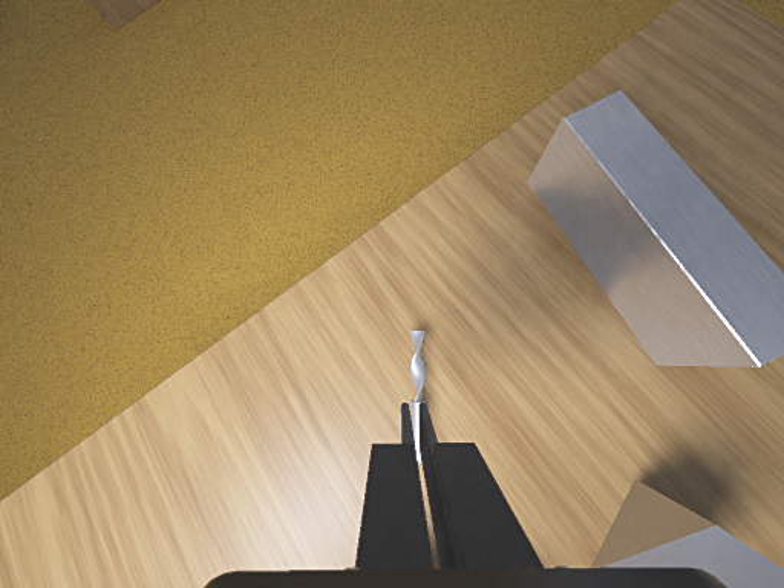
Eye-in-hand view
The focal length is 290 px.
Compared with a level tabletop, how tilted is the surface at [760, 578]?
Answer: 41°
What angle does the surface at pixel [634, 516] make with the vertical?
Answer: 0°
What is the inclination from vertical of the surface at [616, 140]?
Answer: 90°
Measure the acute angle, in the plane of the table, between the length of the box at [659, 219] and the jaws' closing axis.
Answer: 65°
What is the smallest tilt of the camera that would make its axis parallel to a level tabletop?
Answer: 76°
